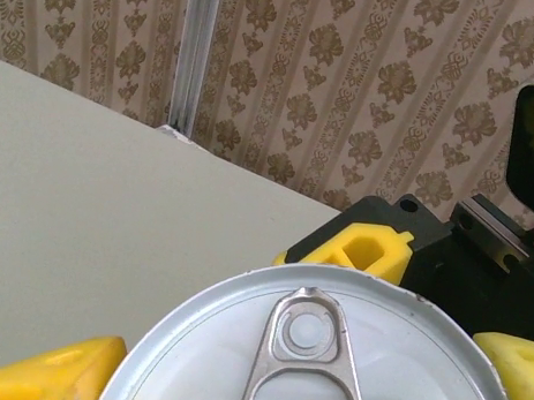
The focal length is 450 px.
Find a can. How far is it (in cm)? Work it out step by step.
Position in the image: (323, 367)
Edge pixels: (120, 367), (493, 367)
Size in the image = 493 − 120 = 373 px
True size ≈ 6.6 cm
Distance = focal length × true size / size in the image = 450 × 6.6 / 373 = 8.0 cm
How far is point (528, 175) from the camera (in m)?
0.104
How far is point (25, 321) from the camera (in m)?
0.187
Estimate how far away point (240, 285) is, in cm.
9.0
